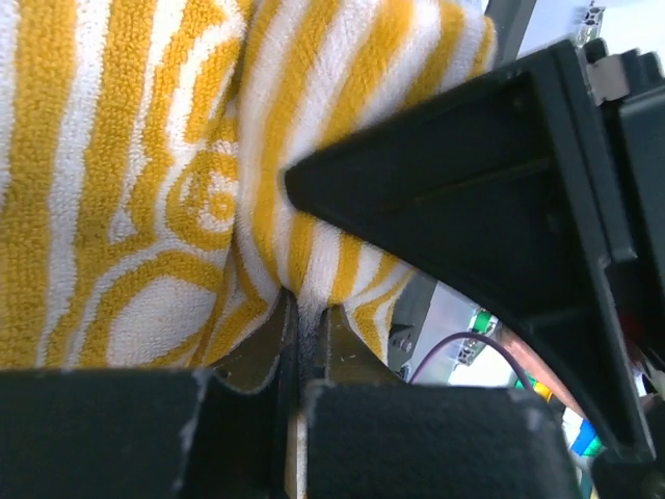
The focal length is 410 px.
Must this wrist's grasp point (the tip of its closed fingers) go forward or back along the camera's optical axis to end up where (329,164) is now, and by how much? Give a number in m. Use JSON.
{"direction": "back", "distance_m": 0.031}

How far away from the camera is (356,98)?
114mm

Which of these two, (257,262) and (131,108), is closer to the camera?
(131,108)

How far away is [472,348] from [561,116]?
0.79m

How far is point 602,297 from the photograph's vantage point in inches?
3.75

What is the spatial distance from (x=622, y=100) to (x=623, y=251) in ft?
0.11

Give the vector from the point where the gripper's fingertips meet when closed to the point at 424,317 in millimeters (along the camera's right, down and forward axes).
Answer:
(107, 53, 293)

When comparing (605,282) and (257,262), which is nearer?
(605,282)

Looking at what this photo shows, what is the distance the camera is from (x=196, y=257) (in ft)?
0.41

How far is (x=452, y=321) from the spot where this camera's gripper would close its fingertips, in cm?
48.8

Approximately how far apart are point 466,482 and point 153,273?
109 millimetres

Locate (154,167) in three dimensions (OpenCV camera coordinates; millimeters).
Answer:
(-46, -22, 106)

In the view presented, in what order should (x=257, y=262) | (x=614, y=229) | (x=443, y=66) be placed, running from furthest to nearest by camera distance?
(x=257, y=262) → (x=443, y=66) → (x=614, y=229)

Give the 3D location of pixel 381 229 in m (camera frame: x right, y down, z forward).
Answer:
(0.015, -0.007, 0.122)

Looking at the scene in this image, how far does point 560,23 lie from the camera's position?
536 millimetres

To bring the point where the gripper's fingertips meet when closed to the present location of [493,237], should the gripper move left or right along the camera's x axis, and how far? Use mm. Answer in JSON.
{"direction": "right", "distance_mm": 50}

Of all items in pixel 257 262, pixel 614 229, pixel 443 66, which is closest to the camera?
pixel 614 229

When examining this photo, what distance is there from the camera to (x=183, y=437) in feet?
0.11

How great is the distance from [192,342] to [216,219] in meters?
0.04

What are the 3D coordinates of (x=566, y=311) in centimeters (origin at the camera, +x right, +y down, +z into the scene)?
(6.3, 1.6, 10.7)

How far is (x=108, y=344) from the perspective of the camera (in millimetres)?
114

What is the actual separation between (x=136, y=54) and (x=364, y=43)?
5.7cm

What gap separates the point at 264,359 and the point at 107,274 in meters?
0.06

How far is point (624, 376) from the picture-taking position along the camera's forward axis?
3.89 inches

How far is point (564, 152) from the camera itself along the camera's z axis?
0.09m

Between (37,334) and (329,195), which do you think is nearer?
(37,334)

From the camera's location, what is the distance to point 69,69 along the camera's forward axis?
0.280ft
